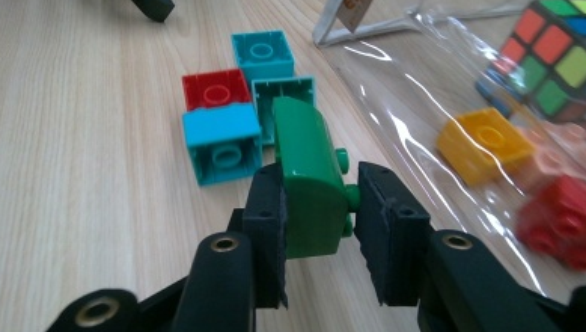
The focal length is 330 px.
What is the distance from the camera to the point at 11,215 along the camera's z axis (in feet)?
0.474

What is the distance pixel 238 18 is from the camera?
246mm

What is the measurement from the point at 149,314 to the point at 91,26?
9.38 inches

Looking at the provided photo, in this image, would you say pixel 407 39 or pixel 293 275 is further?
pixel 407 39

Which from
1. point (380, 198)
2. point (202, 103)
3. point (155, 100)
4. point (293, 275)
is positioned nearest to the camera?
point (380, 198)

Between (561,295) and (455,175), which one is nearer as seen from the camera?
(561,295)

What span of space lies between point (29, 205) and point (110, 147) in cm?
4.3

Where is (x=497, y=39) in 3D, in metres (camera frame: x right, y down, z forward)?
(0.157, -0.096, 0.249)

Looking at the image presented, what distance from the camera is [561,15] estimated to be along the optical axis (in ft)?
0.527

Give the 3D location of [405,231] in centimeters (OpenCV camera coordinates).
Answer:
(2.5, 1.4, 7.2)

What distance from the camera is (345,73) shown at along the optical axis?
214 mm

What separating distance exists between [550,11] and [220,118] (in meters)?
0.172

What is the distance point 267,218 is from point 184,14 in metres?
0.226

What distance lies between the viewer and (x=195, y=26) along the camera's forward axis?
0.775 ft

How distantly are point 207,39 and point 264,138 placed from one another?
0.347ft

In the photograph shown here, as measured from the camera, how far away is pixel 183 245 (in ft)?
0.465

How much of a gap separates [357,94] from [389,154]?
1.88 inches

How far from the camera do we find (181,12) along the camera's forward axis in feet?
0.806

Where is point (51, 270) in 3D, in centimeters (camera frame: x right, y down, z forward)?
(-9.7, 4.2, 13.2)

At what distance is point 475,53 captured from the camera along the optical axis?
23.7 cm

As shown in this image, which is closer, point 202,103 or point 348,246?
point 348,246

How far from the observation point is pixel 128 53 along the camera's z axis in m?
0.214

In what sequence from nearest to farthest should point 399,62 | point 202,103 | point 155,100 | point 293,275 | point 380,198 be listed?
1. point 380,198
2. point 293,275
3. point 202,103
4. point 155,100
5. point 399,62
